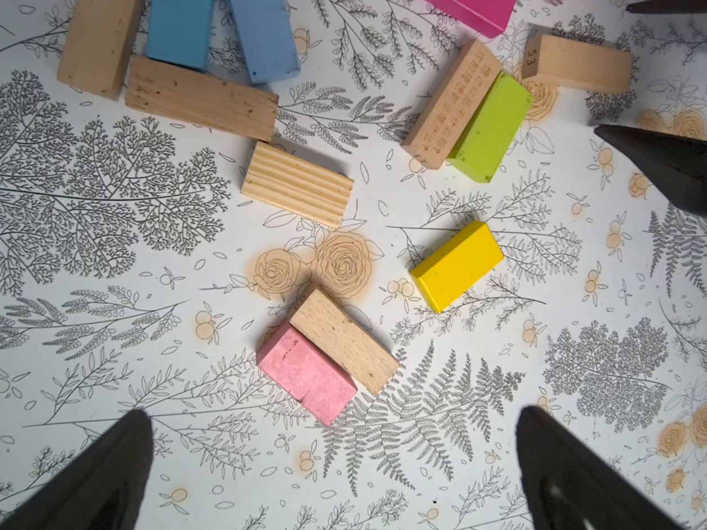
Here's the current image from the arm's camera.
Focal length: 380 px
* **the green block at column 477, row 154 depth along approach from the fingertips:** 0.163 m.
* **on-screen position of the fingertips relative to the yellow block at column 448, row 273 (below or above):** Below.
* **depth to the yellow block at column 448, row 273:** 0.240 m.
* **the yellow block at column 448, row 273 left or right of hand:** Right.
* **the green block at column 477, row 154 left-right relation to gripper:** Right.
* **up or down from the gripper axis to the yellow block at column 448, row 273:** Down.
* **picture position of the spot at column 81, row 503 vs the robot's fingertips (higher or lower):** Lower.
